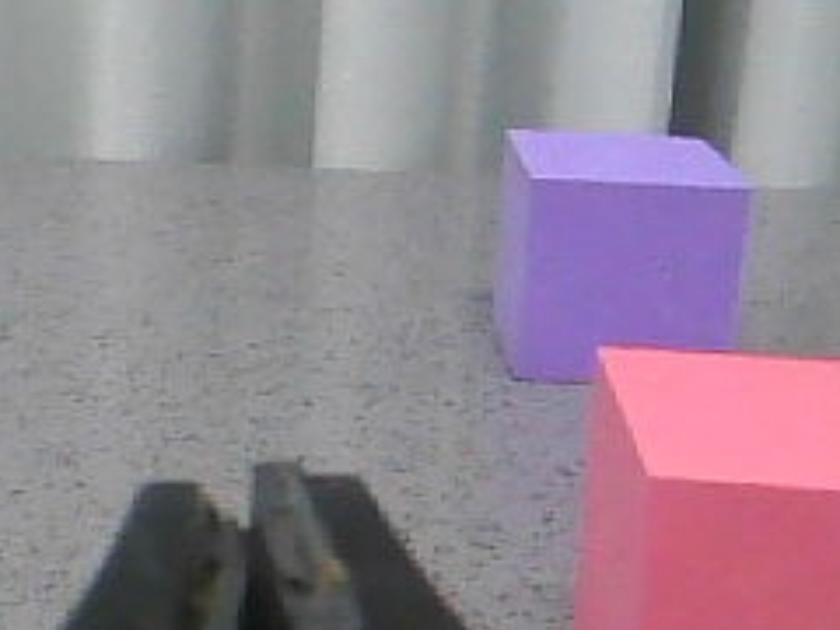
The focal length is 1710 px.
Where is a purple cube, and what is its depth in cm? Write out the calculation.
Location: (624, 225)
Edge pixels: (501, 249), (739, 269)
Apparent size = √((739 - 501)² + (269 - 249)²) = 239 px
Real size ≈ 6.6 cm
Depth = focal length · real size / apparent size = 1710 · 6.6 / 239 = 47.2 cm
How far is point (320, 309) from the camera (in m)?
0.543
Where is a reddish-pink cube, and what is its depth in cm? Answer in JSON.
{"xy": [792, 526], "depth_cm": 28.3}
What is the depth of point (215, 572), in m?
0.107
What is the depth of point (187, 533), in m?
0.111
